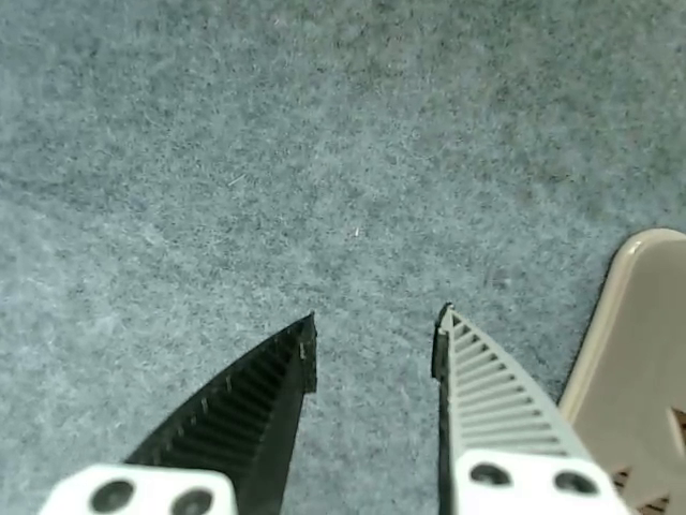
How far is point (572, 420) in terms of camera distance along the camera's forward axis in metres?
0.167

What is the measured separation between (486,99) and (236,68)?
0.084 meters

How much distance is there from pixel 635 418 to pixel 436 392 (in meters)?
0.059

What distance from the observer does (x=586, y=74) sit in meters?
0.167

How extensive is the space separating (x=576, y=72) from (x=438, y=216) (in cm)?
6.8

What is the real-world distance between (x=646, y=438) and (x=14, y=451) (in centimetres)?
19.4

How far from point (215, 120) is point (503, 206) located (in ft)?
0.330

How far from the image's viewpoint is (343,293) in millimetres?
164

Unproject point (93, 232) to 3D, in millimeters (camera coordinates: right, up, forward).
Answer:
(-80, 8, 157)

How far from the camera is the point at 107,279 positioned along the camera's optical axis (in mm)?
158

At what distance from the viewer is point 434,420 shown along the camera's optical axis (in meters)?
0.169

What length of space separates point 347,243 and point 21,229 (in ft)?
0.343

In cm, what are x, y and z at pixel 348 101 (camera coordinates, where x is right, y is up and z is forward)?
(0.2, 5.2, 16.1)

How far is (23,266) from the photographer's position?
15.6 centimetres

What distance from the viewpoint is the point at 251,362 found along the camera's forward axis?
10.9 cm

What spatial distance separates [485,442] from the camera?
83 millimetres

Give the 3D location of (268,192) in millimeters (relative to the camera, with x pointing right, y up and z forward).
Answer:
(-24, 22, 160)

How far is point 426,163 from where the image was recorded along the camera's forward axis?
0.164 m
